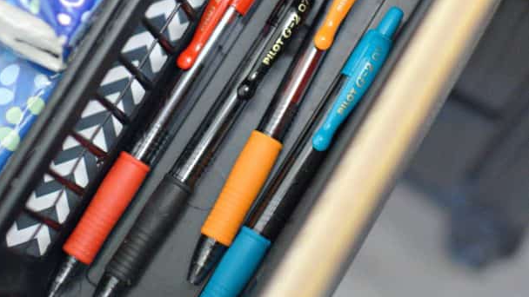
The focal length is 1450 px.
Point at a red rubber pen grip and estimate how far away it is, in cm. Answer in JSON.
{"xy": [106, 207], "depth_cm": 46.4}
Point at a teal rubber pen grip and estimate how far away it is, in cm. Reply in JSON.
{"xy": [226, 284], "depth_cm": 44.8}
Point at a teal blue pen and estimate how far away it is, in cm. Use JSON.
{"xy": [283, 190], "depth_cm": 45.9}
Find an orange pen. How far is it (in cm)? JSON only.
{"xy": [286, 102], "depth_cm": 46.9}
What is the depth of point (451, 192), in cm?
49.6
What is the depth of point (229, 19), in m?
0.477
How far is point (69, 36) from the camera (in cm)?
44.5
